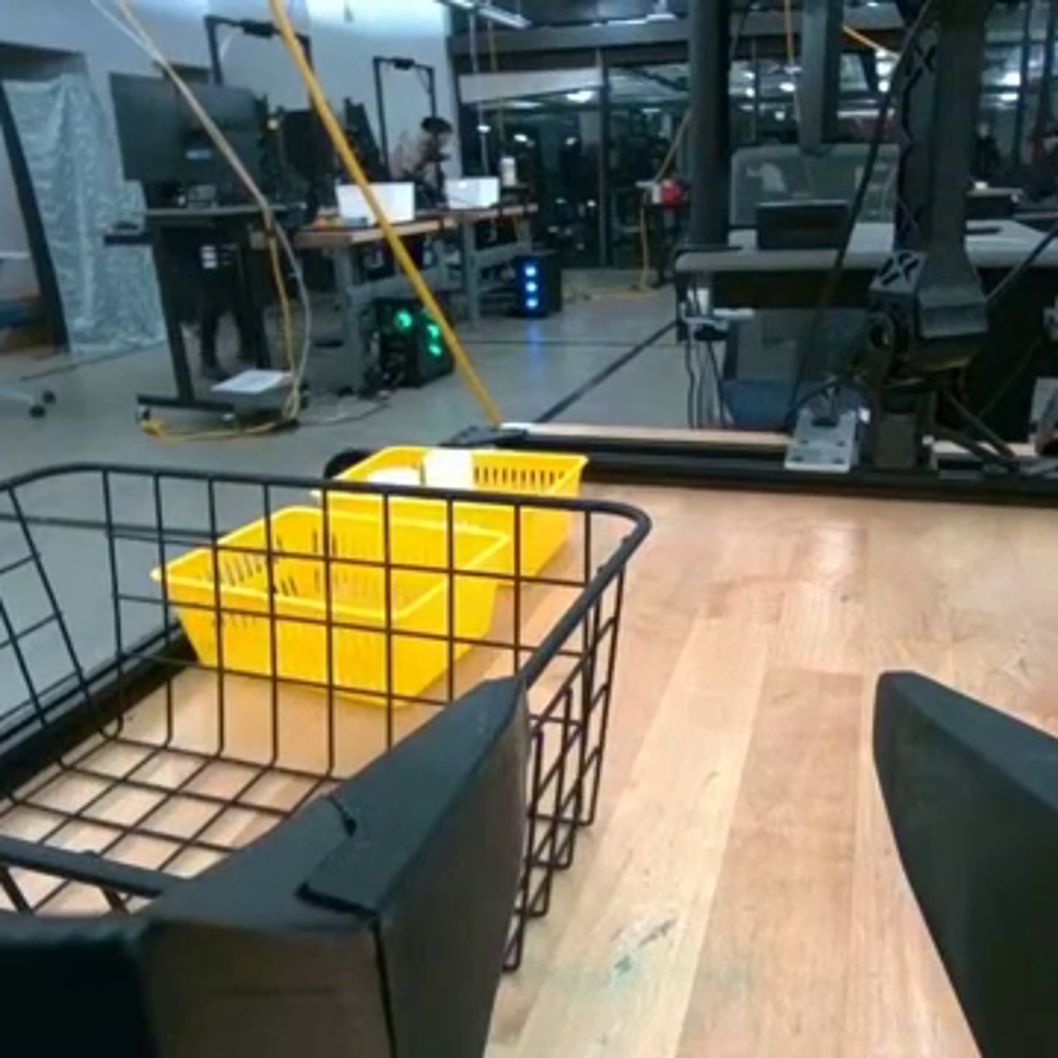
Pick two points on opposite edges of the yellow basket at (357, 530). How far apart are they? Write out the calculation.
Real span: about 17.2 cm
Edges: (156, 581), (488, 620)
Span in pixels = sqrt((488 - 156)^2 + (620 - 581)^2) = 334 px
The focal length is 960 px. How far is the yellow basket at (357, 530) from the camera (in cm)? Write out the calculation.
Distance from the camera = focal length * real span / span in pixels = 960 * 17.2 / 334 = 49.4 cm
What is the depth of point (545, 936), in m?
0.33
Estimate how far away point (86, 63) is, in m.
5.10
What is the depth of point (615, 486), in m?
0.80
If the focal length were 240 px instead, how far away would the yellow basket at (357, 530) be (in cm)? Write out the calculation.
Distance from the camera = focal length * real span / span in pixels = 240 * 17.2 / 334 = 12.4 cm
